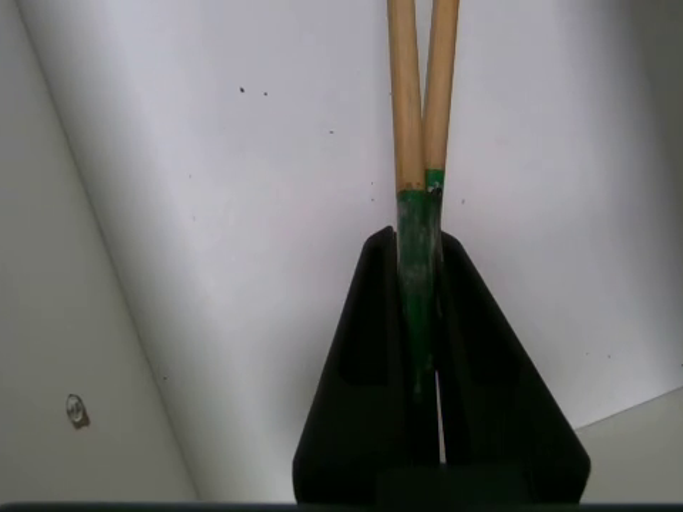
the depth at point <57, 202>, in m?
0.165 metres

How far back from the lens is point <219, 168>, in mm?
188 millimetres

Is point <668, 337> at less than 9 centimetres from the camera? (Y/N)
N

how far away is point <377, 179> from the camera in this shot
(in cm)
18.8 centimetres

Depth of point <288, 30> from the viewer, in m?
0.179 metres

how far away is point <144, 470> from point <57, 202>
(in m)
0.096 metres

